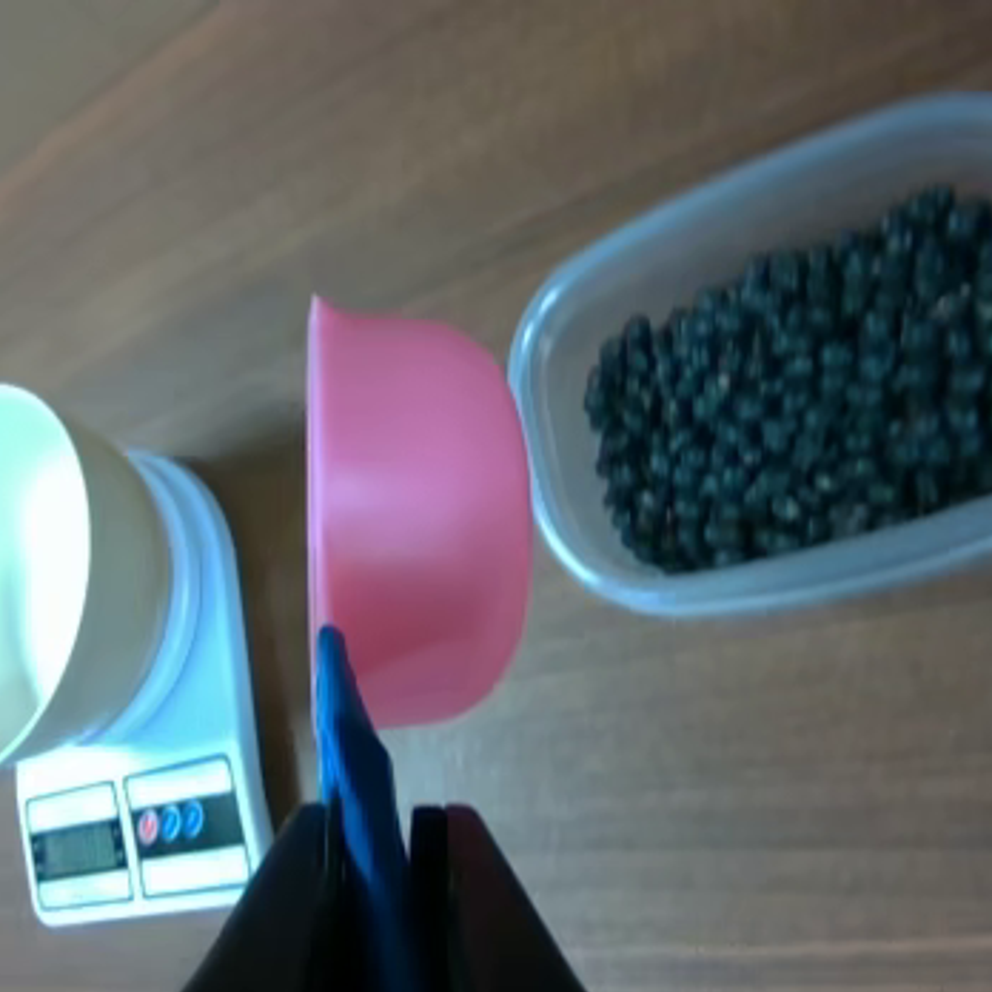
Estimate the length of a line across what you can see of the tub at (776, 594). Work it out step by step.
Actual span: about 12.4 cm
Edge pixels: (763, 158), (921, 580)
Apparent span = sqrt((921 - 763)^2 + (580 - 158)^2) = 451 px
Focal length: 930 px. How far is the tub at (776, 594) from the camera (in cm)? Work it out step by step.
Distance from the camera = focal length * actual span / apparent span = 930 * 12.4 / 451 = 25.6 cm
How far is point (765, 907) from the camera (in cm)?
29.4
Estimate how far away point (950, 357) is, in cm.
23.8
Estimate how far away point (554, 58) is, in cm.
39.4
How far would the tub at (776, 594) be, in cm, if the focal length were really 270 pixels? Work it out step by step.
Distance from the camera = focal length * actual span / apparent span = 270 * 12.4 / 451 = 7.4 cm
